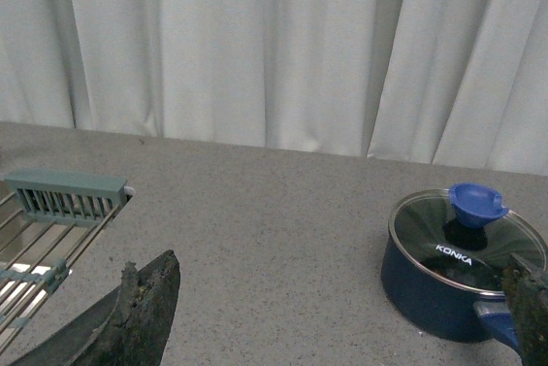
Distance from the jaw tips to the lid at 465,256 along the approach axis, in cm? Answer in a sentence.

The lid at 465,256 is 22.3cm ahead.

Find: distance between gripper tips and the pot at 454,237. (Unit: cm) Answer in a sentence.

The fingertips are 33.8cm from the pot at 454,237.

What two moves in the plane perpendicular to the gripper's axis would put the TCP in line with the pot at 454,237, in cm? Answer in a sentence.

Shift 15.0cm to the right and 17.4cm down.

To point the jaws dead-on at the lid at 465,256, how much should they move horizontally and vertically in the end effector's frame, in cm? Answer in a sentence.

It's 15.2cm to the right and 17.9cm down.

